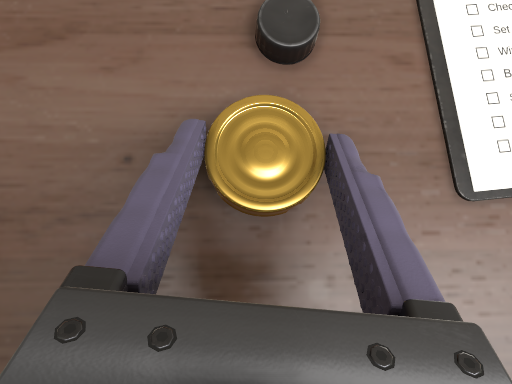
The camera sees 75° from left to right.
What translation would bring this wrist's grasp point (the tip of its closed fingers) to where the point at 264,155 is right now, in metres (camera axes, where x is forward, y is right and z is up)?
(-0.009, -0.001, -0.008)

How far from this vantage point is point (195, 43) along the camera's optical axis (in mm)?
213

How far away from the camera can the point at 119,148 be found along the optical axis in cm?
20.0

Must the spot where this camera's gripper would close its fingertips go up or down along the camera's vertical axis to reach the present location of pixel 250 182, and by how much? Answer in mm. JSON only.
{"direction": "down", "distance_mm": 20}

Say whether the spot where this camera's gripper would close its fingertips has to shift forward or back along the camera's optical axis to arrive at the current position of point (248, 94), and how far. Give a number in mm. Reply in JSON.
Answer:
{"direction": "forward", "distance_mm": 43}

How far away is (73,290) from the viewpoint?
0.204 feet

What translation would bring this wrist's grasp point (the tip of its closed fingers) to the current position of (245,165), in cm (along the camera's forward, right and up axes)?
(-0.9, -1.0, -1.2)

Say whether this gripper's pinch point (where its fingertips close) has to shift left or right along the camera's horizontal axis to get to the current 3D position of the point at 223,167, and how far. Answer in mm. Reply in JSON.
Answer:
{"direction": "left", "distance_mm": 20}

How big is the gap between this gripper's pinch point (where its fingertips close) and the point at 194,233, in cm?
6.9

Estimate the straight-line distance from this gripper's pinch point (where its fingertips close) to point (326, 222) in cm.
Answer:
6.4

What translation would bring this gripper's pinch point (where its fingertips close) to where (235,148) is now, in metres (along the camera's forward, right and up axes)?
(-0.008, -0.015, -0.004)

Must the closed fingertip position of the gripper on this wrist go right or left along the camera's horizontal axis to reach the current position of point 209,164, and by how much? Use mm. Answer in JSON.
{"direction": "left", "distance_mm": 26}

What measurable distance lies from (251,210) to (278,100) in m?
0.055

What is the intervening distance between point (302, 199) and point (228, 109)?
0.055 m

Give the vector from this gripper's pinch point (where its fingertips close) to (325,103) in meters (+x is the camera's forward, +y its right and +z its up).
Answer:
(0.044, 0.039, 0.031)

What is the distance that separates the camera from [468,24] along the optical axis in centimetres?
21.9

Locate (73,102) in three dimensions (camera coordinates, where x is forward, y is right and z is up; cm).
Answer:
(20.4, -11.0, 5.4)

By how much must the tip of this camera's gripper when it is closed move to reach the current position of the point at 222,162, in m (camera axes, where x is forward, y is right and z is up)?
(-0.009, -0.021, -0.011)

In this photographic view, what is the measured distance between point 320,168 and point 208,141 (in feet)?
0.177

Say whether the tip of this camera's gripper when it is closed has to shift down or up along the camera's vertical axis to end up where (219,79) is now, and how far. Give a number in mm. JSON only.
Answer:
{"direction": "up", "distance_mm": 46}
